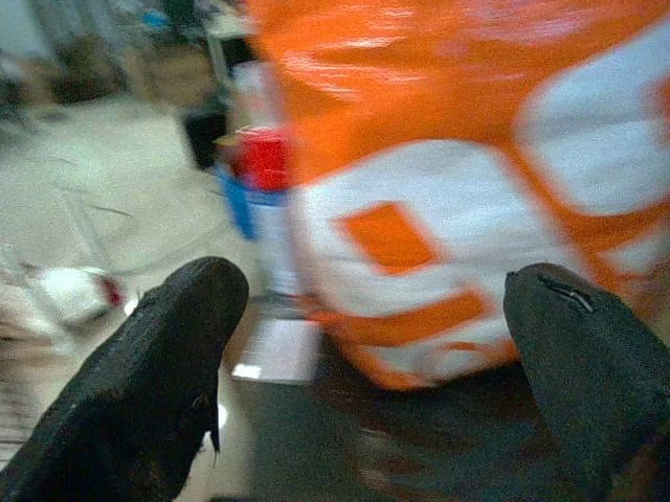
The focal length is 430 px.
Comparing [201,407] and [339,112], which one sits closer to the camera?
[201,407]

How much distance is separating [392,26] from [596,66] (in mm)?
118

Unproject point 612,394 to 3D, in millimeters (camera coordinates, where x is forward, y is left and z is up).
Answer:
(65, -42, -22)

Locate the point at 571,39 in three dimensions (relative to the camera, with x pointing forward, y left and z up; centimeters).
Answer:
(23.0, -12.7, 11.6)

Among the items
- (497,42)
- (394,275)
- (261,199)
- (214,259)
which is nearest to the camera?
(214,259)

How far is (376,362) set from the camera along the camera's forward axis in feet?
1.151

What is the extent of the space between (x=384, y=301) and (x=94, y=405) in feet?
0.889

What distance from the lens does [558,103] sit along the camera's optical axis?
248 mm

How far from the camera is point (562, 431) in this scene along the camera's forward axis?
0.077 meters

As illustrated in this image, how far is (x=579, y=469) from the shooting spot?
7.2 centimetres

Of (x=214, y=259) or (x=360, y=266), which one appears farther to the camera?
(x=360, y=266)

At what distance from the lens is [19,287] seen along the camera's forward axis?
1072mm

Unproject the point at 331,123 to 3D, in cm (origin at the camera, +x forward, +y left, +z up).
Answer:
(26.5, 0.4, 7.9)

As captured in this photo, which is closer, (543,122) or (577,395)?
(577,395)

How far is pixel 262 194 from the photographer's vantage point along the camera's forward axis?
35.6 cm

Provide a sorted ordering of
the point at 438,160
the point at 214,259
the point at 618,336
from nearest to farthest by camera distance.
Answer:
the point at 618,336 → the point at 214,259 → the point at 438,160

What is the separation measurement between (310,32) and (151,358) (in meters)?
0.237

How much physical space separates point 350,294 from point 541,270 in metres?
0.237

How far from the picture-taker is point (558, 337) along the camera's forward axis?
0.259 ft

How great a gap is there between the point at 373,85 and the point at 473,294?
0.540 ft

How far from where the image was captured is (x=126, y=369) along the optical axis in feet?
0.198

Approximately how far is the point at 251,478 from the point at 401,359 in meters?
0.158

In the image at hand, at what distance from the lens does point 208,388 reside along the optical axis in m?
0.080
